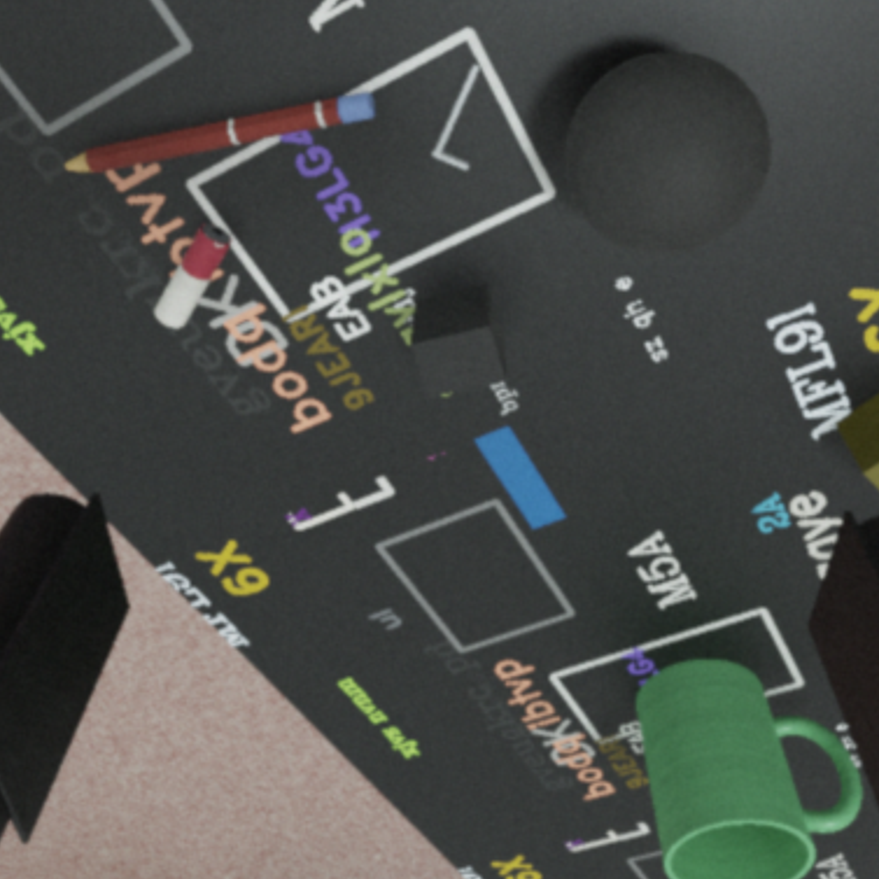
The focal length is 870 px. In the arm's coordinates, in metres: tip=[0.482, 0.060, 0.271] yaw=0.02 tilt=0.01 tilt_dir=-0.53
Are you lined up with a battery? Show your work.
Battery: at (192, 276)
Spot straight below the gripper: (471, 64)
Gap right in the image ≈ -0.119 m
Gap up in the image ≈ -0.088 m
Image right, in the arm's axes = (cos(yaw), sin(yaw)) = (cos(0.02), sin(0.02)) = (1.000, 0.020)
Image up, in the arm's axes = (-sin(yaw), cos(yaw)) = (-0.020, 1.000)
Move = gap right × image right + gap up × image up = -0.119 × (1.000, 0.020) + (-0.088) × (-0.020, 1.000) = (-0.117, -0.090) m
Goal = tip + move = (0.482, 0.060) + (-0.117, -0.090) = (0.365, -0.030) m
Length of the move = √((-0.117)² + (-0.090)²) = 0.148 m
Lined up (within 0.02 m)? 0.148 ≥ 0.02, so no
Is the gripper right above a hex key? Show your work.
Hex key: at (453, 117)
Spot straight below the gripper: (471, 64)
Gap right in the image ≈ -0.006 m
Gap up in the image ≈ -0.021 m
Image right, in the arm's axes = (cos(yaw), sin(yaw)) = (cos(0.02), sin(0.02)) = (1.000, 0.020)
Image up, in the arm's axes = (-sin(yaw), cos(yaw)) = (-0.020, 1.000)
Move = gap right × image right + gap up × image up = -0.006 × (1.000, 0.020) + (-0.021) × (-0.020, 1.000) = (-0.006, -0.021) m
Goal = tip + move = (0.482, 0.060) + (-0.006, -0.021) = (0.476, 0.039) m
Length of the move = √((-0.006)² + (-0.021)²) = 0.022 m
Lined up (within 0.02 m)? 0.022 ≥ 0.02, so no
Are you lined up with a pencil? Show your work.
Pencil: at (224, 134)
Spot straight below the gripper: (471, 64)
Gap right in the image ≈ -0.098 m
Gap up in the image ≈ -0.026 m
Image right, in the arm's axes = (cos(yaw), sin(yaw)) = (cos(0.02), sin(0.02)) = (1.000, 0.020)
Image up, in the arm's axes = (-sin(yaw), cos(yaw)) = (-0.020, 1.000)
Move = gap right × image right + gap up × image up = -0.098 × (1.000, 0.020) + (-0.026) × (-0.020, 1.000) = (-0.097, -0.028) m
Goal = tip + move = (0.482, 0.060) + (-0.097, -0.028) = (0.385, 0.032) m
Length of the move = √((-0.097)² + (-0.028)²) = 0.101 m
Lined up (within 0.02 m)? 0.101 ≥ 0.02, so no
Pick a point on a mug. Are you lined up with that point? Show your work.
Mug: at (730, 779)
Spot straight below the gripper: (471, 64)
Gap right in the image ≈ 0.142 m
Gap up in the image ≈ -0.354 m
Image right, in the arm's axes = (cos(yaw), sin(yaw)) = (cos(0.02), sin(0.02)) = (1.000, 0.020)
Image up, in the arm's axes = (-sin(yaw), cos(yaw)) = (-0.020, 1.000)
Move = gap right × image right + gap up × image up = 0.142 × (1.000, 0.020) + (-0.354) × (-0.020, 1.000) = (0.149, -0.351) m
Goal = tip + move = (0.482, 0.060) + (0.149, -0.351) = (0.631, -0.291) m
Length of the move = √(0.149² + (-0.351)²) = 0.381 m
Lined up (within 0.02 m)? 0.381 ≥ 0.02, so no
